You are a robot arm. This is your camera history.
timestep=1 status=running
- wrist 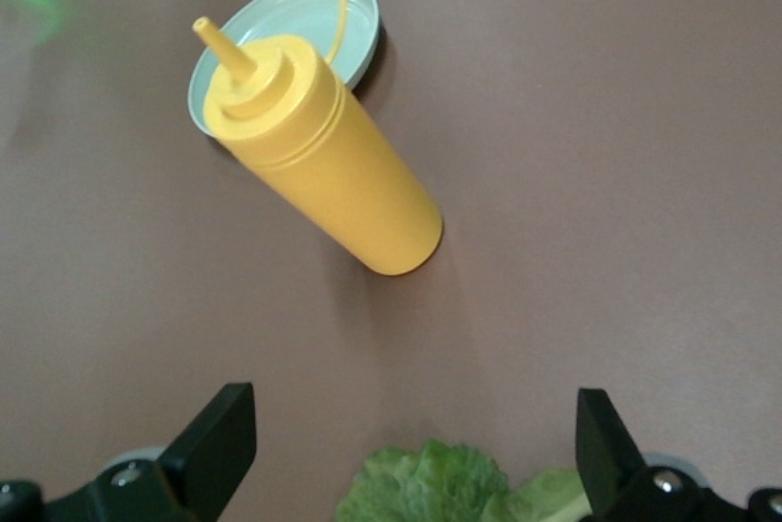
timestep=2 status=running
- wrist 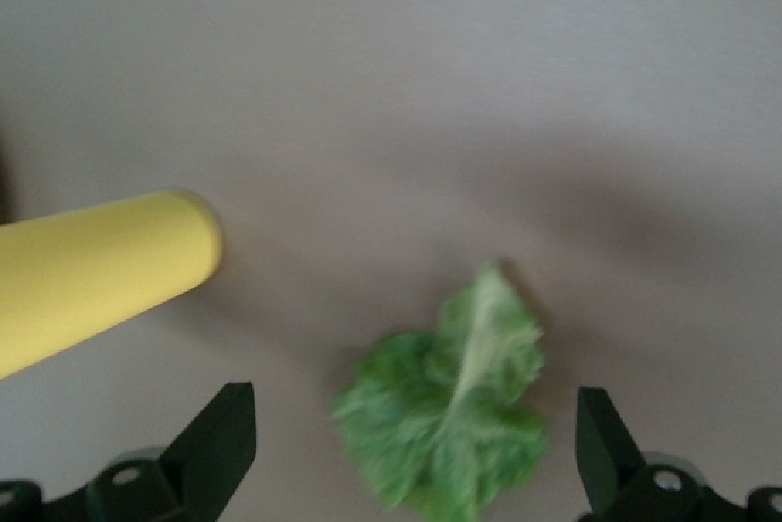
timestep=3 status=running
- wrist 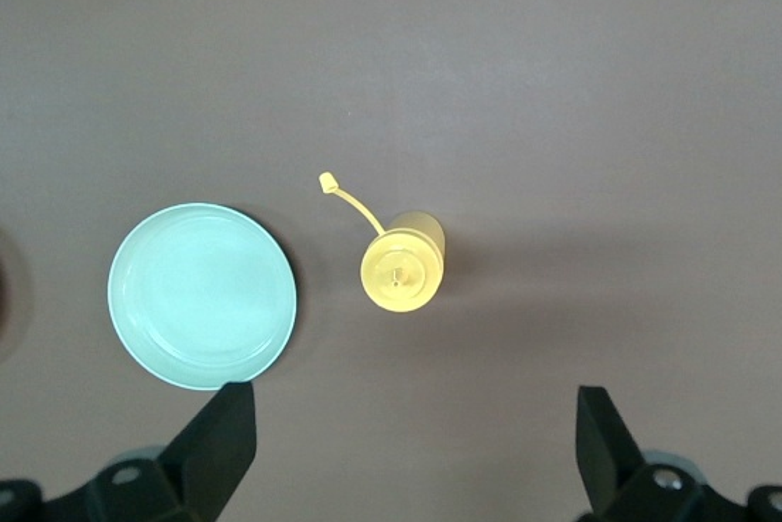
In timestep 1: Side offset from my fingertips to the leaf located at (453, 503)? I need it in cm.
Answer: right: 1.0 centimeters
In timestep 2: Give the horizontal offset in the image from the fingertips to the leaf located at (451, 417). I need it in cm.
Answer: right: 0.9 centimeters
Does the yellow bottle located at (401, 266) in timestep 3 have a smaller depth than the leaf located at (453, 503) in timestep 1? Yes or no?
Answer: no
